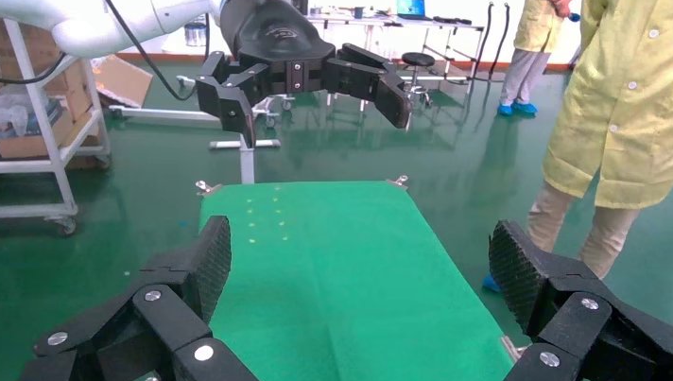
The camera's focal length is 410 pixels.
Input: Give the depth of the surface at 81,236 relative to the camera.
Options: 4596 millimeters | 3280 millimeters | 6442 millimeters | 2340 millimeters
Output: 2340 millimeters
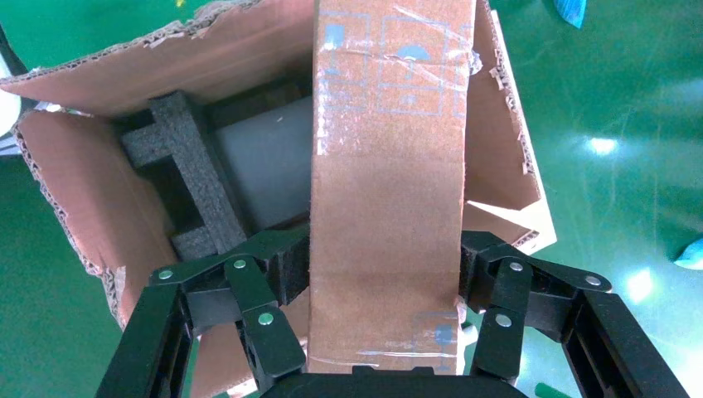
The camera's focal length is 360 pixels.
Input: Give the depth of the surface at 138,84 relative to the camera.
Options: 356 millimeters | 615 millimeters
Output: 356 millimeters
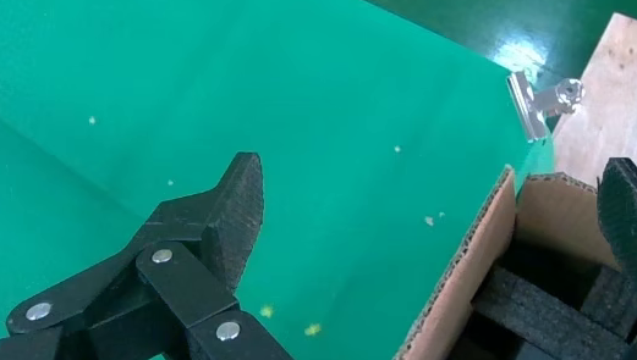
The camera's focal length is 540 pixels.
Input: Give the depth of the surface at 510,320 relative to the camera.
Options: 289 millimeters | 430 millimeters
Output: 430 millimeters
